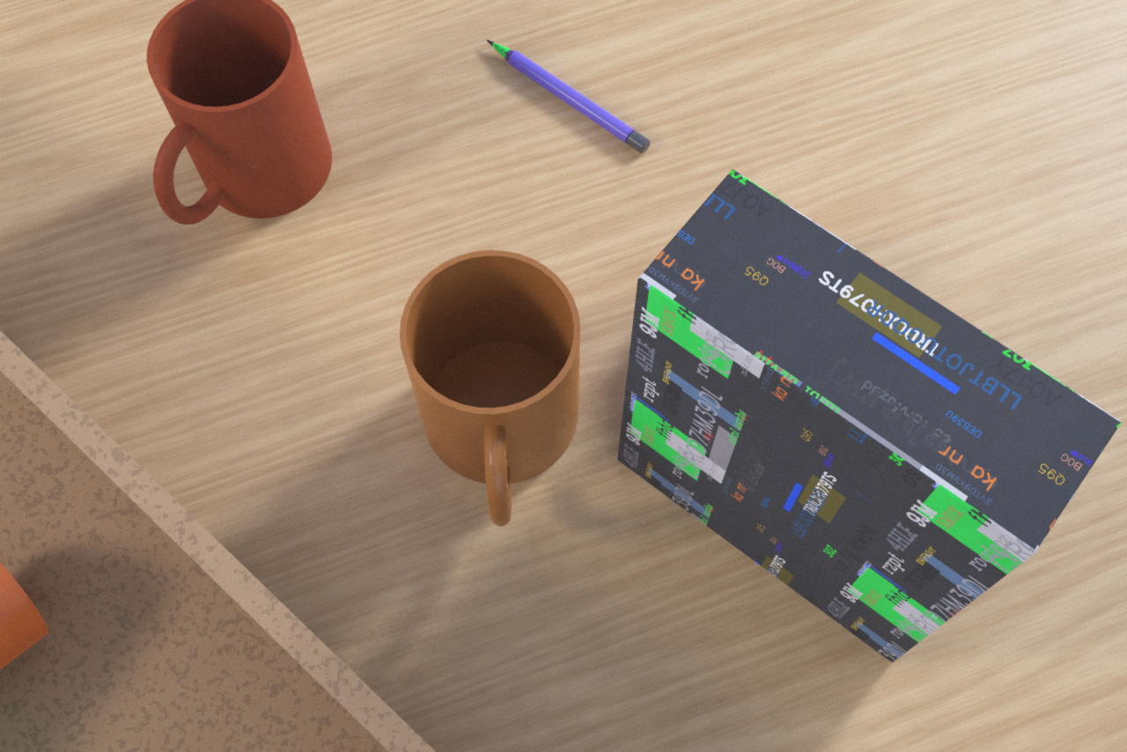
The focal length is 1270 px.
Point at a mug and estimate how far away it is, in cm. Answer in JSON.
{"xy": [494, 359], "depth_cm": 68.7}
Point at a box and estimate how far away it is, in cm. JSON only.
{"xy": [843, 420], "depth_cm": 45.5}
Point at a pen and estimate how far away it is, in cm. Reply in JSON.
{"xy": [573, 98], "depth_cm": 74.8}
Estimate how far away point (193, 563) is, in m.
0.645
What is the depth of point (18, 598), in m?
0.584
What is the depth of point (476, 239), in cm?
72.1
